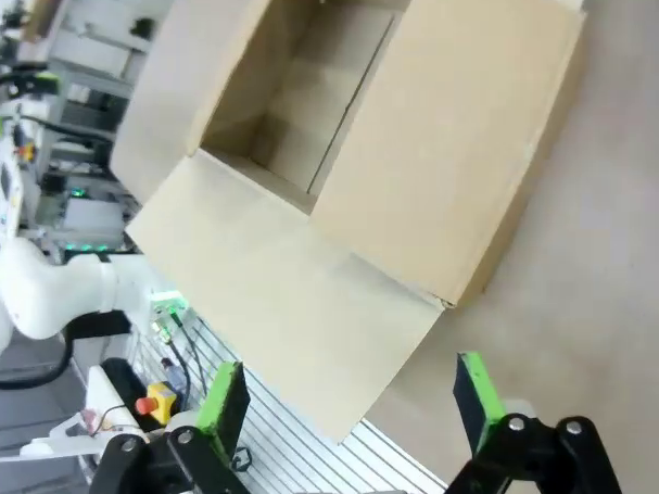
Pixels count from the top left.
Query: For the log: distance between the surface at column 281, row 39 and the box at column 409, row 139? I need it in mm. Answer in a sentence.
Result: The surface at column 281, row 39 and the box at column 409, row 139 sit about 298 mm from each other.
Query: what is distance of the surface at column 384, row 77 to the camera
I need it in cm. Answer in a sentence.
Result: The distance from the camera to the surface at column 384, row 77 is 26.2 cm.
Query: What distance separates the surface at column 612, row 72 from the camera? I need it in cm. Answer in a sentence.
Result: From the lens, the surface at column 612, row 72 is about 27.9 cm away.
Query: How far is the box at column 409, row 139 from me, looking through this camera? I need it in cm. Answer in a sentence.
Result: The depth of the box at column 409, row 139 is 26.0 cm.
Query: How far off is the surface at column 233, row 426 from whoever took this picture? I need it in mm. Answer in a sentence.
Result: The surface at column 233, row 426 lies at roughly 117 mm from the camera.
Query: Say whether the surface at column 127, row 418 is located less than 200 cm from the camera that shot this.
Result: yes
